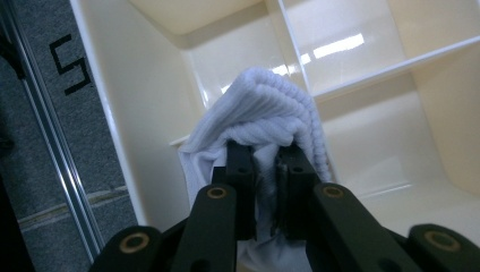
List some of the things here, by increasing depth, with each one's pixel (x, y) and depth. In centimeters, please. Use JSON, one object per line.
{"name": "white plastic divided bin", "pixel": [394, 85], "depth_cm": 12.5}
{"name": "shiny metal rod", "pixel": [50, 127], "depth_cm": 88.4}

